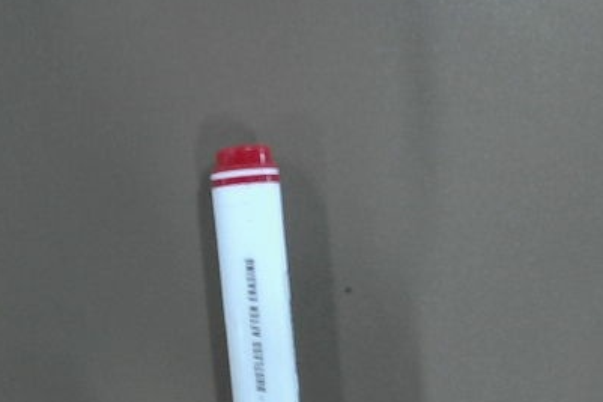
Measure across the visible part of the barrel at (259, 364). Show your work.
Physical span ≈ 1.5 cm
Edge pixels: (229, 367), (294, 361)
Span in pixels = √((294 - 229)² + (367 - 361)²) = 65 px
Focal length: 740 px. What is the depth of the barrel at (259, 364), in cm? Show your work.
Distance from the camera = focal length × physical span / span in pixels = 740 × 1.5 / 65 = 17.1 cm
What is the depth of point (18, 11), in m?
0.18
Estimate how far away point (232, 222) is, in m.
0.16
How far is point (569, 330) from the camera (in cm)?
18.2
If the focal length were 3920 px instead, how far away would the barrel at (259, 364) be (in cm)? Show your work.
Distance from the camera = focal length × physical span / span in pixels = 3920 × 1.5 / 65 = 90.5 cm
